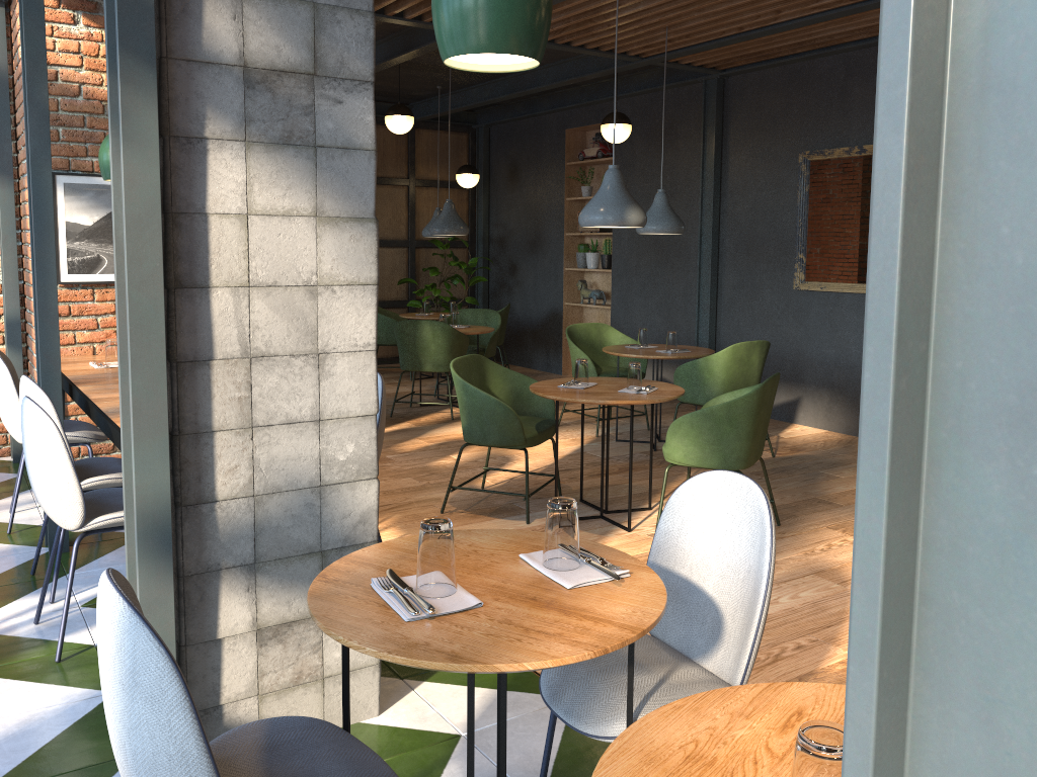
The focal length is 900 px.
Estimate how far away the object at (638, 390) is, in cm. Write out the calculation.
Edge pixels: (619, 389), (656, 390)
Real span ≈ 18.9 cm
Span in pixels = √((656 − 619)² + (390 − 389)²) = 37 px
Distance from the camera = focal length × real span ÷ span in pixels = 900 × 18.9 ÷ 37 = 459.7 cm
